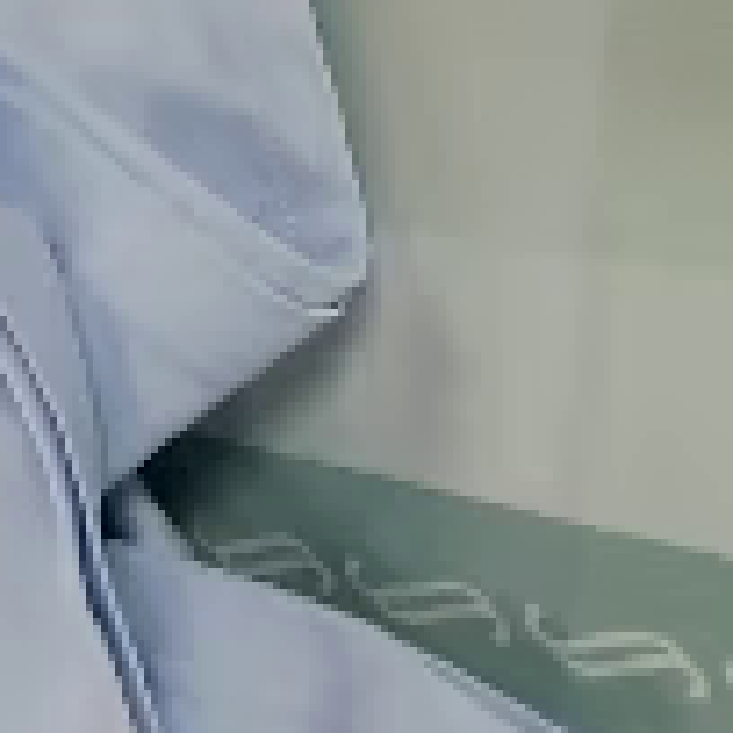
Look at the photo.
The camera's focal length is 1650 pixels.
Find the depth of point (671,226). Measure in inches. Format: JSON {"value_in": 9.3}
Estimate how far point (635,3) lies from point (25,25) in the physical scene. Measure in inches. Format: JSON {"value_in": 4.0}
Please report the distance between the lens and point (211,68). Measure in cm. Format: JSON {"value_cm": 27.0}
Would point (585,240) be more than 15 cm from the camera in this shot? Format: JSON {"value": true}
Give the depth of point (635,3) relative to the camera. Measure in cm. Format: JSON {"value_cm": 23.7}
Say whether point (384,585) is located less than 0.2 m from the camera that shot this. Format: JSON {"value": false}
